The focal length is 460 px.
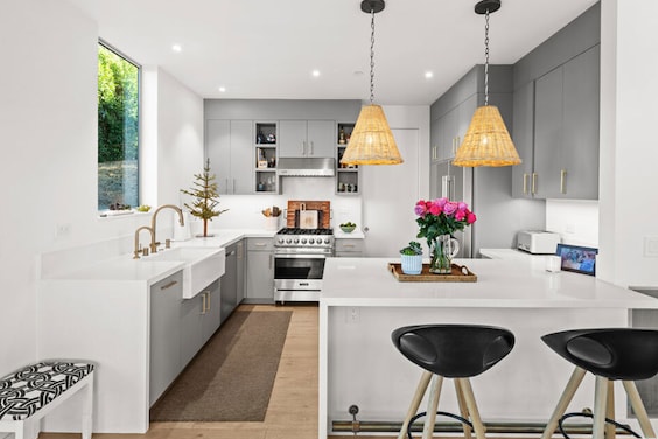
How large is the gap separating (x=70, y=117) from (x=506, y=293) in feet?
9.36

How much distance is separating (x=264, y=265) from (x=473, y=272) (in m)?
3.12

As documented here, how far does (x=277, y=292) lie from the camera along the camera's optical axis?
5443 millimetres

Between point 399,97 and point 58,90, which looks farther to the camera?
point 399,97

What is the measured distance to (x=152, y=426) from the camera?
8.69 feet

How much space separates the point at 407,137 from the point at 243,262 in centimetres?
275

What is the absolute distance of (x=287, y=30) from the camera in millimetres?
3486

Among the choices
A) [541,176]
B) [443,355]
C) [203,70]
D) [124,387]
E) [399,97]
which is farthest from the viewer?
[399,97]

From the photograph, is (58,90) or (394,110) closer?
(58,90)

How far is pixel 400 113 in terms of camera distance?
20.5 feet

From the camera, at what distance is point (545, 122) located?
369cm

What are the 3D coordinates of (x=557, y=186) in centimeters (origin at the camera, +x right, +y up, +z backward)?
(169, 25, -351)

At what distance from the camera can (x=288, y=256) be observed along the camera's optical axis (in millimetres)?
5382

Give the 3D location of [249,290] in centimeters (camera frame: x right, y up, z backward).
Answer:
(-96, -85, -552)

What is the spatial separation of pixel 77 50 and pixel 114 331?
189cm

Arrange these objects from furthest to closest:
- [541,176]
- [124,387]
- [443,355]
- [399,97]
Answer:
[399,97] → [541,176] → [124,387] → [443,355]

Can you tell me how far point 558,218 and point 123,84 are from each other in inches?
157

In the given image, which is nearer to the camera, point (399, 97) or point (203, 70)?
point (203, 70)

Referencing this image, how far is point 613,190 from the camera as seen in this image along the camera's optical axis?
2756 mm

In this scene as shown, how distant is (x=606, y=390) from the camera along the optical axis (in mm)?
2034

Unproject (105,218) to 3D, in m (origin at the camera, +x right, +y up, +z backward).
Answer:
(-1.67, 0.00, -3.41)

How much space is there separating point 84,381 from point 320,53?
306 centimetres

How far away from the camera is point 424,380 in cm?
217
